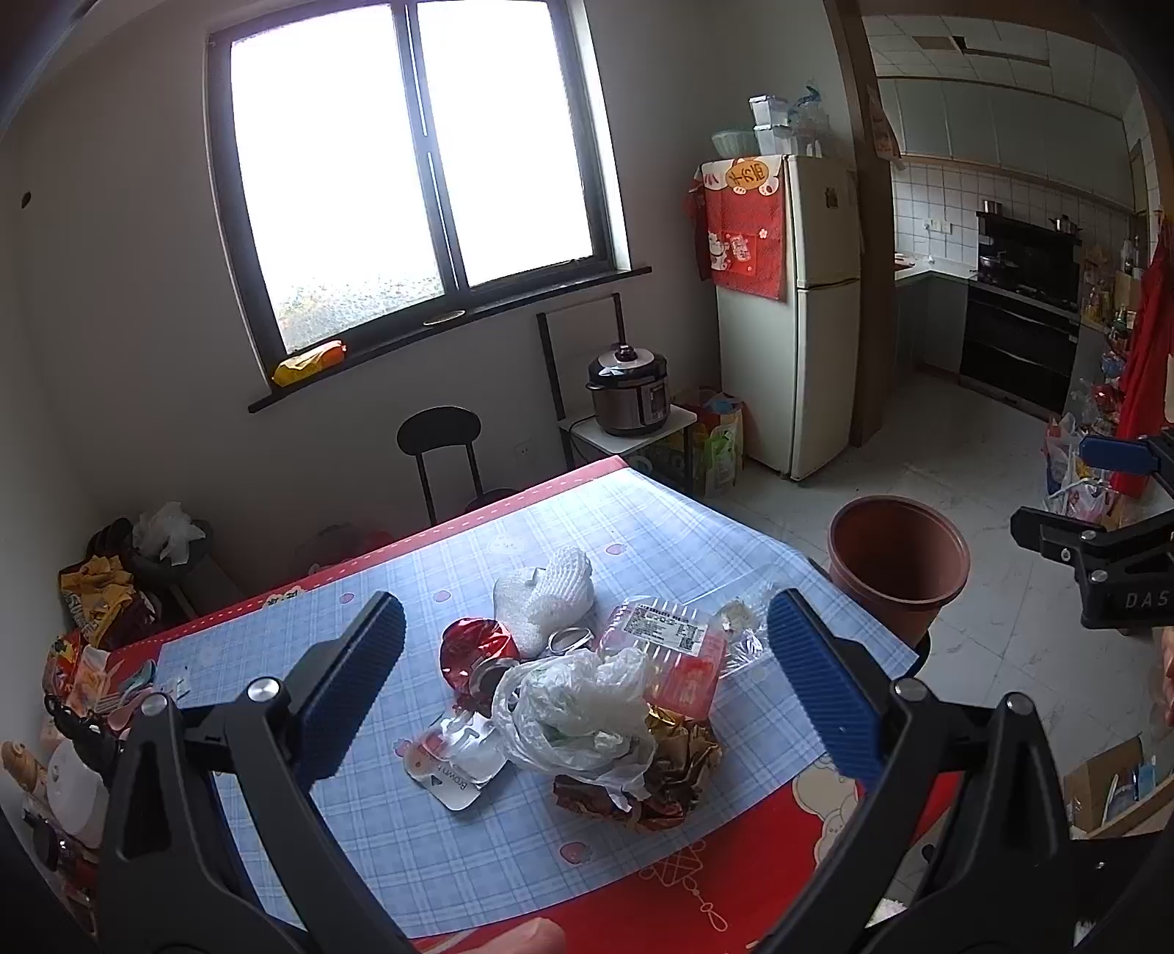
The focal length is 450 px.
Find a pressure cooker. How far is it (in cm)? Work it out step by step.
Location: (625, 379)
Edge pixels: (625, 343), (630, 435)
Span in pixels = sqrt((630 - 625)^2 + (435 - 343)^2) = 92 px
Physical span: about 32.2 cm
Distance = focal length * physical span / span in pixels = 450 * 32.2 / 92 = 157.5 cm
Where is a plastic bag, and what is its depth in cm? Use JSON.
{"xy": [577, 717], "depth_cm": 34.2}
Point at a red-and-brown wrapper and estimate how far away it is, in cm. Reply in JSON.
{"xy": [687, 756], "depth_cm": 33.6}
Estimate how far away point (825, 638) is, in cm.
8.8
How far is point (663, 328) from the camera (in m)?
1.91
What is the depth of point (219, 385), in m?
1.03
